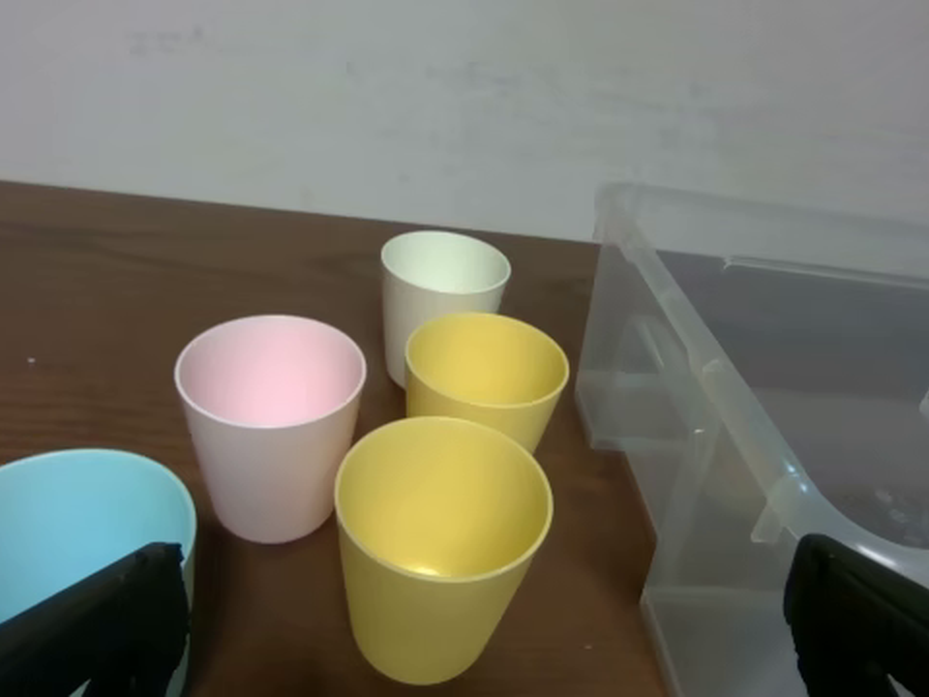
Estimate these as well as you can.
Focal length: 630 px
1. Which direction, left or right, would the pink cup seen at 269,374 need to go to end up on the other side of the blue cup seen at 55,514 as seen by the camera?
A) right
B) left
B
2. From the camera's view, which way should the pink cup seen at 269,374 not be slid if it is meant to get closer to the white cup seen at 446,270 sideways: right or left?
A) left
B) right
A
3. If the picture loses rows of pixels from its top, does the white cup seen at 446,270 outlast the blue cup seen at 55,514?
A) no
B) yes
A
4. To group a napkin with the blue cup seen at 55,514, which side of the photo, left or right, should it be placed on?
A) right
B) left
B
5. Moving the container seen at 833,366 the greatest distance sideways to touch a side border, which border, right or left, would it touch?
A) left
B) right
A
